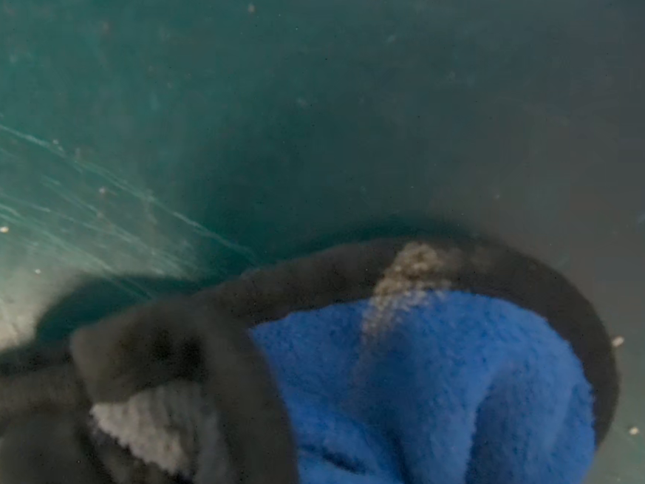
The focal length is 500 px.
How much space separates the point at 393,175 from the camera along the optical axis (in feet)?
0.325

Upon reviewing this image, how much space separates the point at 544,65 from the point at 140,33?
0.072 m

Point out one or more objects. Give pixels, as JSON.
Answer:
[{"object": "blue cloth", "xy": [414, 453]}]

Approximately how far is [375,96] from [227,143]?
0.092 ft

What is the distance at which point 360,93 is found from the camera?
9.6 centimetres

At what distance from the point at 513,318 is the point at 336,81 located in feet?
0.167

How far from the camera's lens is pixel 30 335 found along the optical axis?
9.4 cm

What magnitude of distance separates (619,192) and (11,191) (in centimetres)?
11.6

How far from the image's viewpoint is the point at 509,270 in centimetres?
9.8

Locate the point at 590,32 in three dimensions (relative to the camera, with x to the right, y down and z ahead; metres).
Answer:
(0.045, -0.033, 0.100)

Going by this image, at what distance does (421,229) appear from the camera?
102mm

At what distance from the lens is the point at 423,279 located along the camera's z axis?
0.094 m

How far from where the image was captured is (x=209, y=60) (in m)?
0.091

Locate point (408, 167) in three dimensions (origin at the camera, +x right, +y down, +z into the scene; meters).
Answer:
(0.015, -0.012, 0.099)

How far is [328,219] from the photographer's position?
9.9cm
